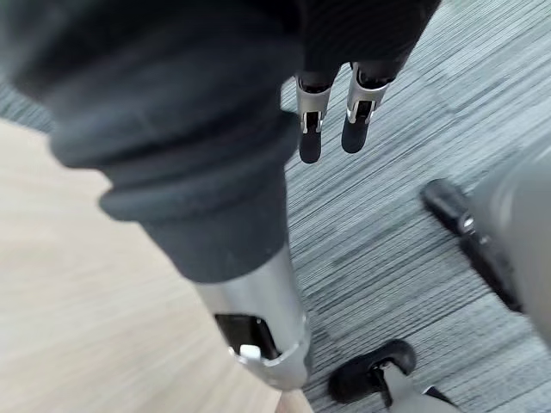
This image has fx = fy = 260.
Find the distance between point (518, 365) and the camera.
approximately 0.48 m
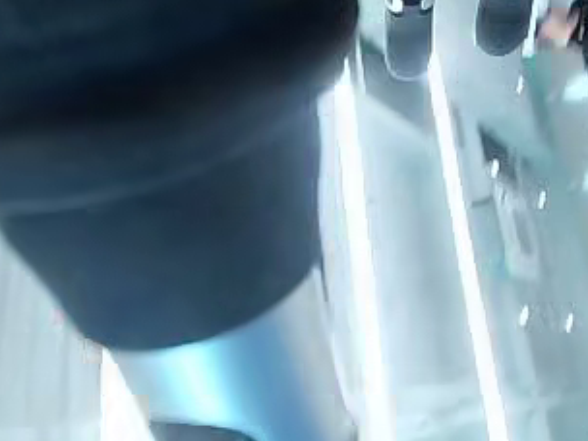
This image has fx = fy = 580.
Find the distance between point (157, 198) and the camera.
approximately 0.12 m
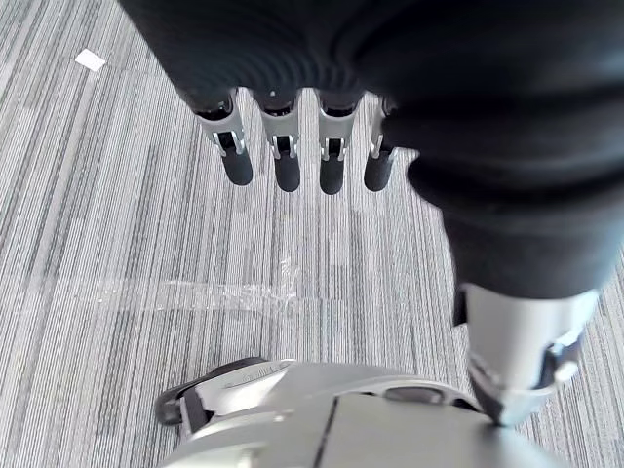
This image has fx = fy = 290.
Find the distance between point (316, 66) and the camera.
approximately 0.06 m
